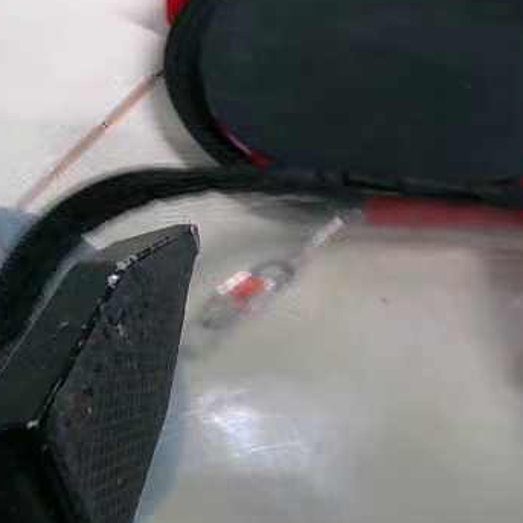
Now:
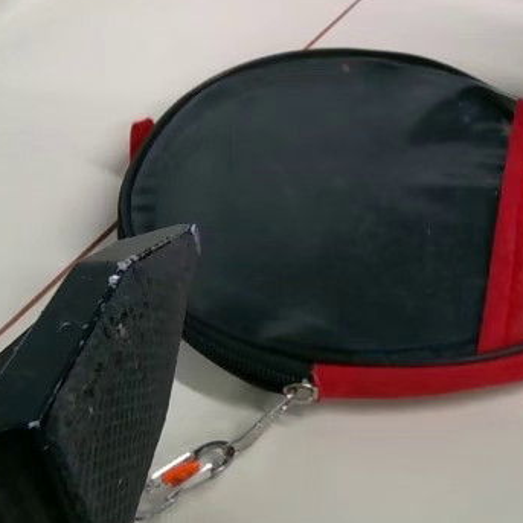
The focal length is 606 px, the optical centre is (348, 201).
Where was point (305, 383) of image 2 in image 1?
[358, 212]
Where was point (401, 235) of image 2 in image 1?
[441, 84]
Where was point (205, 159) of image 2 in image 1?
[244, 11]
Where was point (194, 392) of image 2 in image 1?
[251, 220]
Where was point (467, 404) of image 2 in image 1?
[506, 234]
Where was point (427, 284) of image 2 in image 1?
[467, 128]
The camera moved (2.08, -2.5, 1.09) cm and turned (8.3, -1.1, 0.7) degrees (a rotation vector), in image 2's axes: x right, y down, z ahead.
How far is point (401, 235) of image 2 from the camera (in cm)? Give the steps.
Same point in image 1: (441, 84)
Lens distortion: small
With the camera's turn undone = (441, 84) rotated by (-8.3, 1.1, -0.7) degrees = (450, 172)
Disparity in y = 172 - 235 = -63 px
Pixels from centre = 172 - 201 = -29 px
Depth = (focal length · move down - pixels from centre · move ahead) / disparity = (606 · (-2.5) - (-29) · 1.09) / (-63) = (-1515 - (-31.61)) / (-63) = -1483.39 / (-63) = 23.5 cm
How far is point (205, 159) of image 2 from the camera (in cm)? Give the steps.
Same point in image 1: (244, 11)
Lens distortion: small
With the camera's turn undone = (244, 11) rotated by (-8.3, 1.1, -0.7) degrees = (258, 105)
Disparity in y = 105 - 159 = -54 px
Pixels from centre = 105 - 201 = -96 px
Depth = (focal length · move down - pixels from centre · move ahead) / disparity = (606 · (-2.5) - (-96) · 1.09) / (-54) = (-1515 - (-104.64)) / (-54) = -1410.36 / (-54) = 26.1 cm
